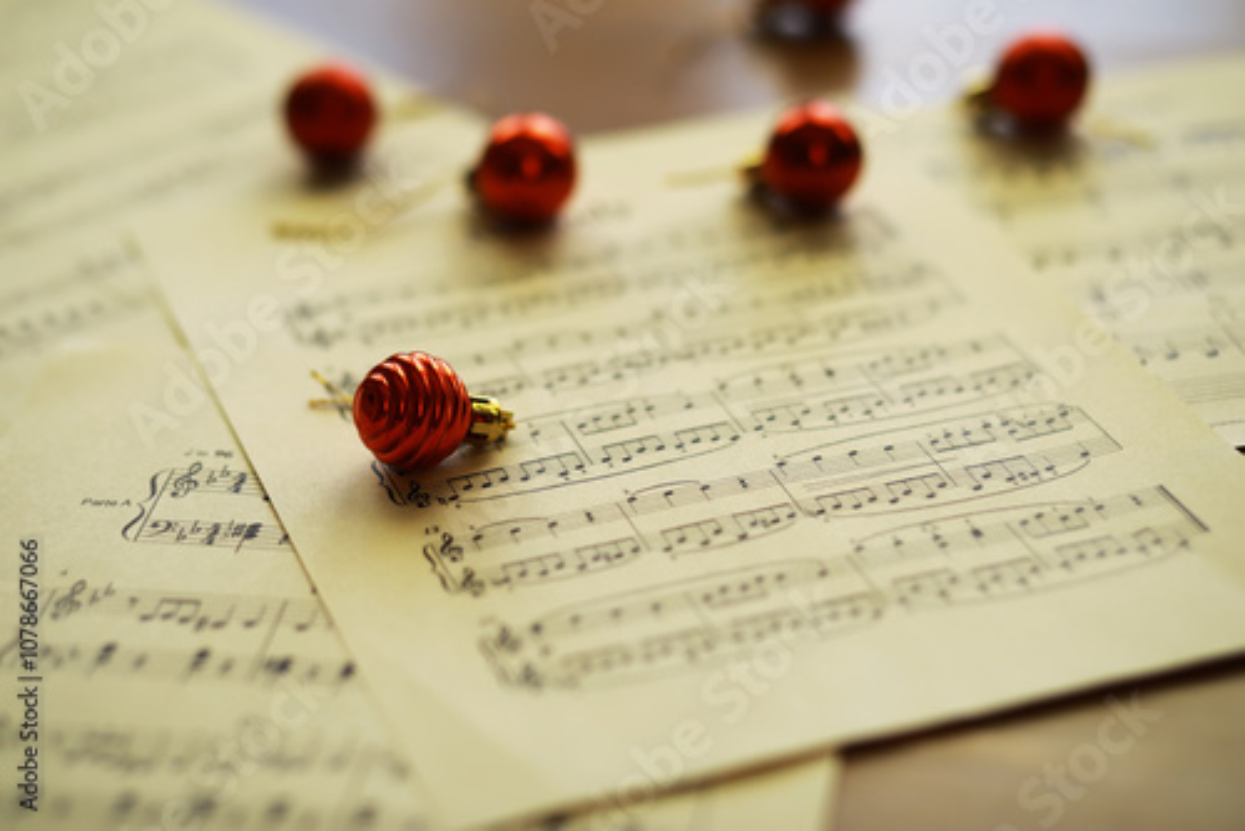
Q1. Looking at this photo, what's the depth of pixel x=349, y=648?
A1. 17.5 inches.

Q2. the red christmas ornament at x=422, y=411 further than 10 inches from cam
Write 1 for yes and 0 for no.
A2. 1

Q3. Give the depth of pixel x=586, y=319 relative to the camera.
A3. 21.8 inches.

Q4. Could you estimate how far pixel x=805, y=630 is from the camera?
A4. 17.6 inches.

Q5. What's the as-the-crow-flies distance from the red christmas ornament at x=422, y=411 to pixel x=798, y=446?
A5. 3.8 inches.

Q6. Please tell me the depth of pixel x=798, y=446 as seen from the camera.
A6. 19.6 inches.

